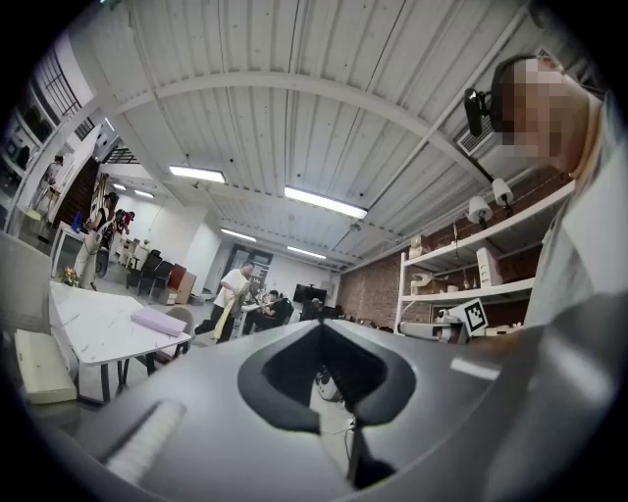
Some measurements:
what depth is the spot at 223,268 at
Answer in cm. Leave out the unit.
518.1
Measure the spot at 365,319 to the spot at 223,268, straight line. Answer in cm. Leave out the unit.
527.8
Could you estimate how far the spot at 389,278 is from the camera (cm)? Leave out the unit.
297.2
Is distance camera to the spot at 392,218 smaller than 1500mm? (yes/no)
No.
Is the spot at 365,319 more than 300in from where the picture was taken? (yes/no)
No.
